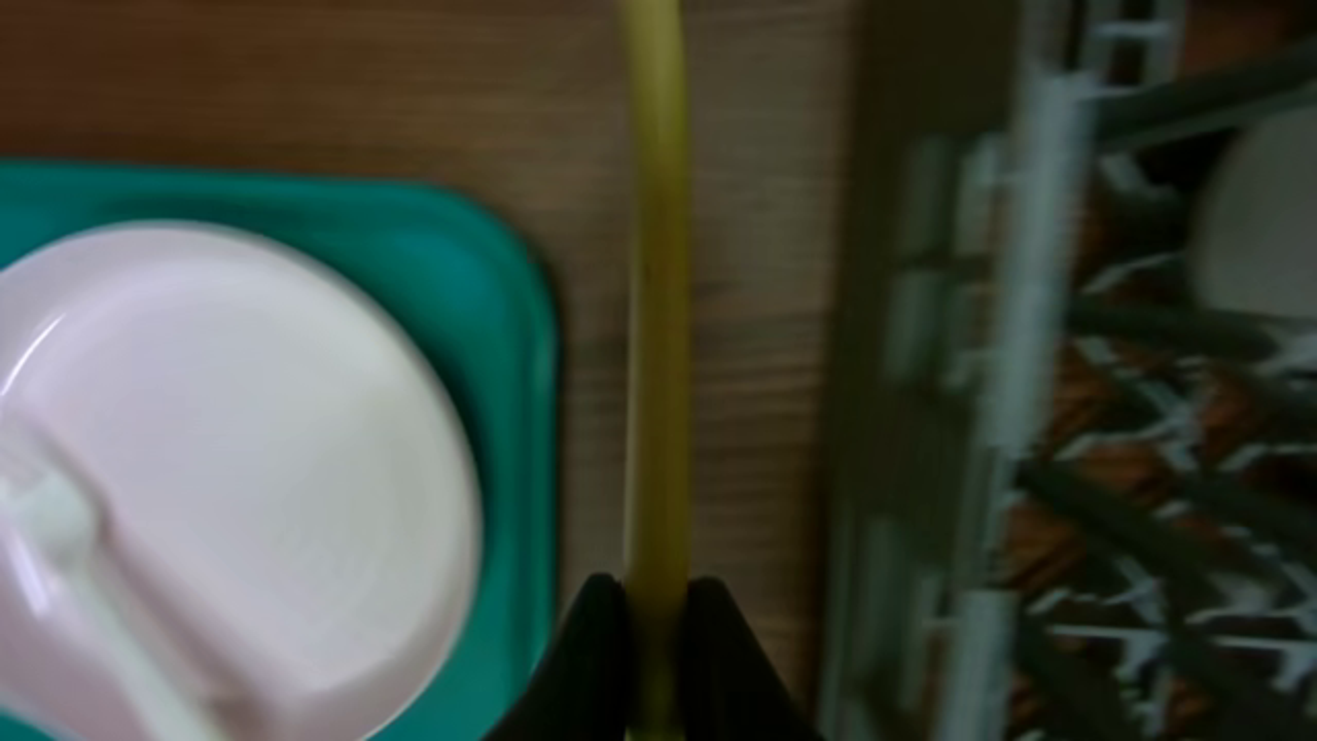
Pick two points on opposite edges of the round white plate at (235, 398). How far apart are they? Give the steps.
Physical size ≈ 17.7 cm
Edges: (111, 227), (411, 699)
Size in pixels = √((411 - 111)² + (699 - 227)²) = 559 px
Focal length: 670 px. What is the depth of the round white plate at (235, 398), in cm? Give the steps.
Depth = focal length · physical size / size in pixels = 670 · 17.7 / 559 = 21.2 cm
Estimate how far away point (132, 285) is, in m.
0.209
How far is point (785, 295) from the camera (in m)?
0.221
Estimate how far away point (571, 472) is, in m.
0.232
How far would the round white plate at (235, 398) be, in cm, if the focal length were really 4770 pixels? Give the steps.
Depth = focal length · physical size / size in pixels = 4770 · 17.7 / 559 = 151.0 cm
